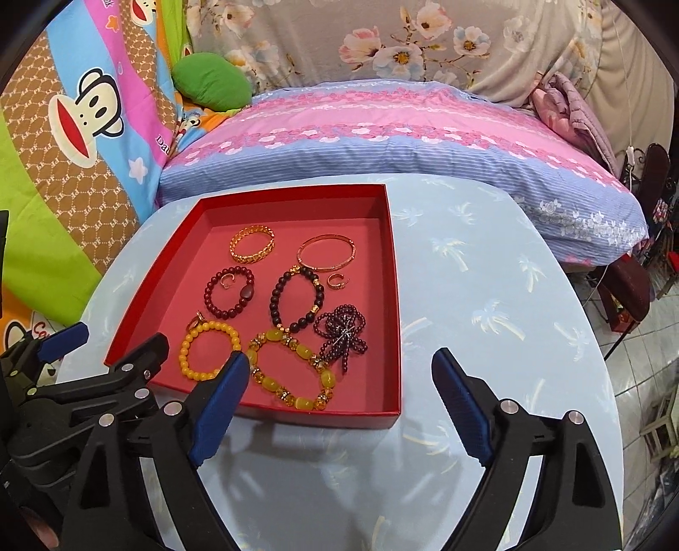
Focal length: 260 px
camera range to pixel (223,382): 3.3 inches.
camera range to pixel (321,147): 16.3 inches.
camera range to pixel (124,343): 7.0 inches.
camera range to pixel (219,356): 8.1 inches.
camera range to pixel (416,396): 6.9 inches.
camera range to pixel (542,132): 23.2 inches.
pixel (343,392) distance from lens: 7.1 inches.
d(pixel (219,356), pixel (542,132)): 42.0 inches.
